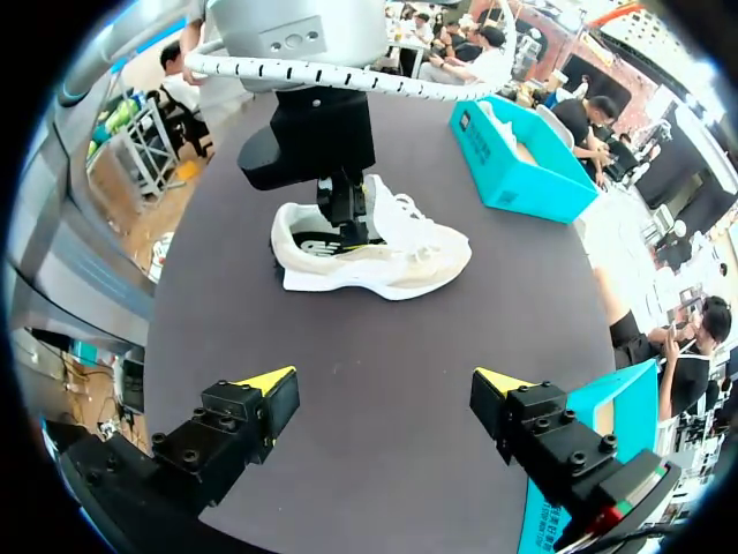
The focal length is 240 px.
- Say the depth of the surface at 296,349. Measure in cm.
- 30.6 cm
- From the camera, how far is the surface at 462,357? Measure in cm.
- 33.6 cm
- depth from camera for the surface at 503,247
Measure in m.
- 0.435 m
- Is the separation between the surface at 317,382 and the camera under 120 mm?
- no
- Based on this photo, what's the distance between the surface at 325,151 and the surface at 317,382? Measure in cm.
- 26.9 cm
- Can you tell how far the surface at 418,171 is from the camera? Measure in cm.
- 48.5 cm
